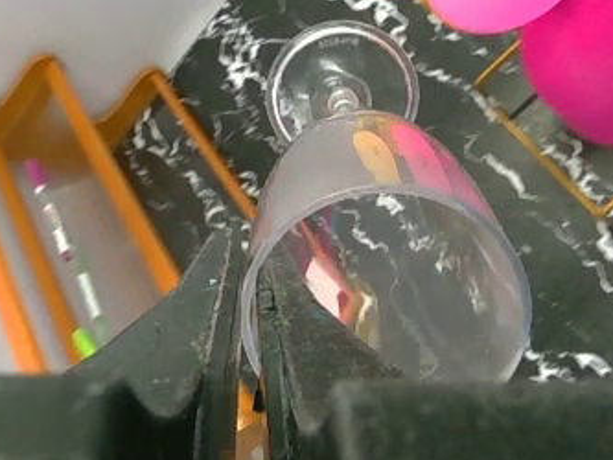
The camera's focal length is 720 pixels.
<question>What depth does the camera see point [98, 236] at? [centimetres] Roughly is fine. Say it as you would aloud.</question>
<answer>seventy-two centimetres</answer>
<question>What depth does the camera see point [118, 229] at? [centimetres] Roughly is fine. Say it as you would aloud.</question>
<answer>seventy-one centimetres</answer>
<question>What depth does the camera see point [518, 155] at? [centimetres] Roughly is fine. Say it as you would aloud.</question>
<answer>sixty-three centimetres</answer>
